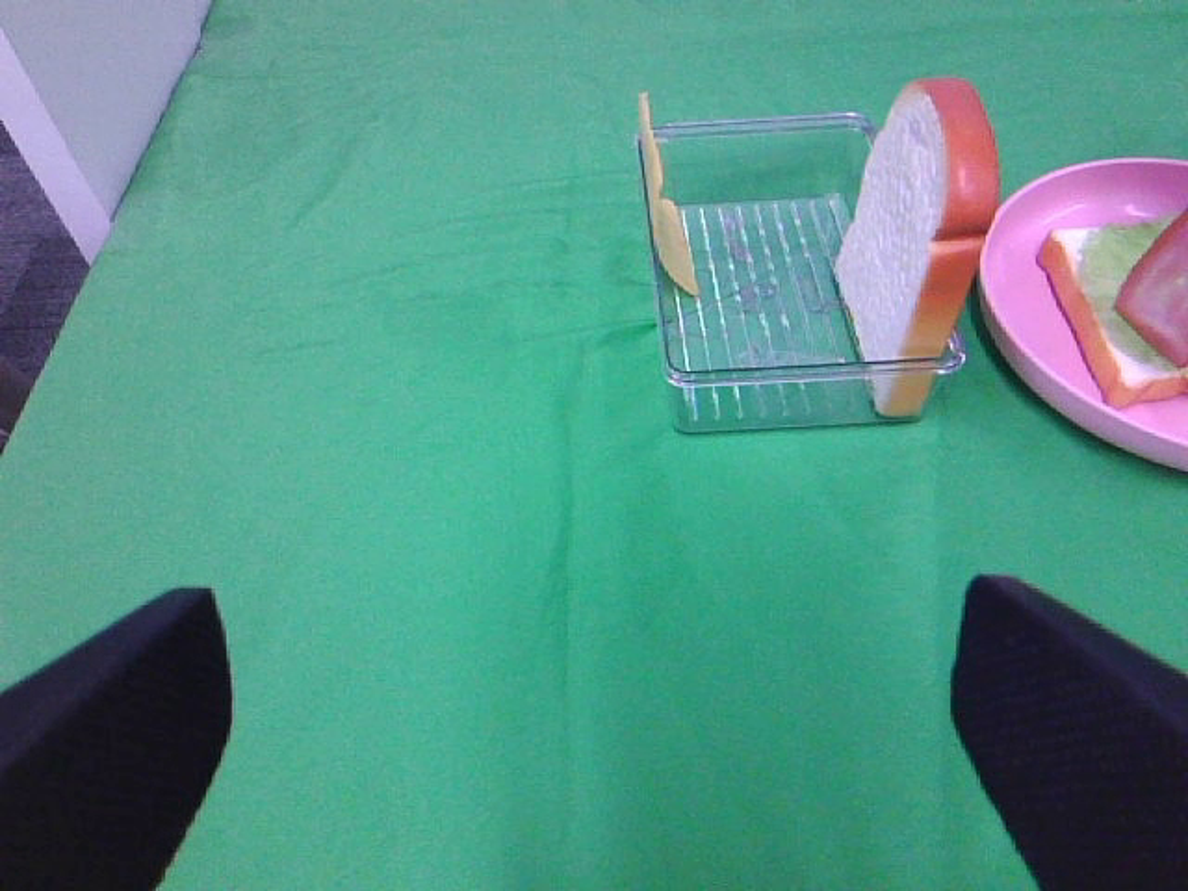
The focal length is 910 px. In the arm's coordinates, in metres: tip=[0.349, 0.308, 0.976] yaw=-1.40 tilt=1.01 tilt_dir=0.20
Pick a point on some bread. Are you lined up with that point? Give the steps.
Bread: at (1086, 264)
Going straight down, the gripper lands: below the image
Offset right in the image ≈ 0.251 m
Offset up in the image ≈ 0.297 m
Image right, in the arm's axes = (cos(yaw), sin(yaw)) = (cos(-1.40), sin(-1.40)) = (0.170, -0.985)
Image up, in the arm's axes = (-sin(yaw), cos(yaw)) = (0.985, 0.170)
Move = offset right * image right + offset up * image up = 0.251 * (0.170, -0.985) + 0.297 * (0.985, 0.170) = (0.335, -0.197) m
Goal = tip + move = (0.349, 0.308) + (0.335, -0.197) = (0.684, 0.111) m
Length of the move = sqrt(0.335^2 + (-0.197)^2) = 0.389 m
Lined up (within 0.02 m)? 0.389 >= 0.02, so no
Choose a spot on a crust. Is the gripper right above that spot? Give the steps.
Crust: at (1120, 394)
Going straight down, the gripper lands: below the image
Offset right in the image ≈ 0.246 m
Offset up in the image ≈ 0.218 m
Image right, in the arm's axes = (cos(yaw), sin(yaw)) = (cos(-1.40), sin(-1.40)) = (0.170, -0.985)
Image up, in the arm's axes = (-sin(yaw), cos(yaw)) = (0.985, 0.170)
Move = offset right * image right + offset up * image up = 0.246 * (0.170, -0.985) + 0.218 * (0.985, 0.170) = (0.257, -0.205) m
Goal = tip + move = (0.349, 0.308) + (0.257, -0.205) = (0.606, 0.103) m
Length of the move = sqrt(0.257^2 + (-0.205)^2) = 0.329 m
Lined up (within 0.02 m)? 0.329 >= 0.02, so no
